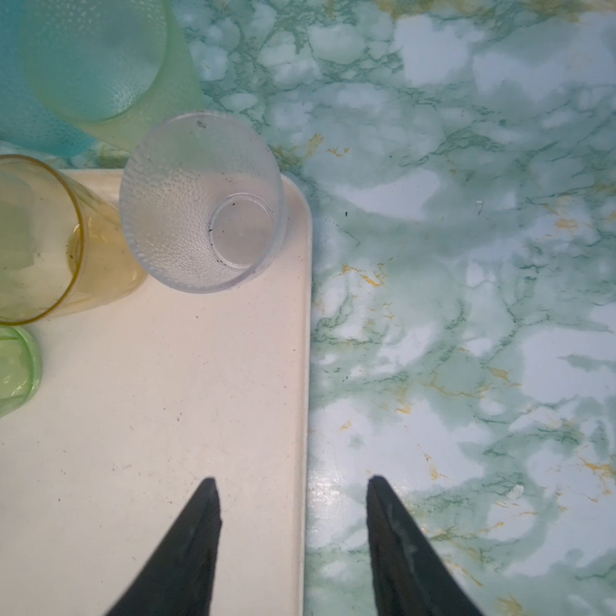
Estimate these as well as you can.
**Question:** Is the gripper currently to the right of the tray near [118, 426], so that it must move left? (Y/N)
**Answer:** Y

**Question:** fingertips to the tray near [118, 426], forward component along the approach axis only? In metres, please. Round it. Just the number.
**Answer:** 0.11

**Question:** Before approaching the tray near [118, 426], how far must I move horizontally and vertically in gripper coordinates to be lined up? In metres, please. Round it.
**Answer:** left by 0.12 / down by 0.09

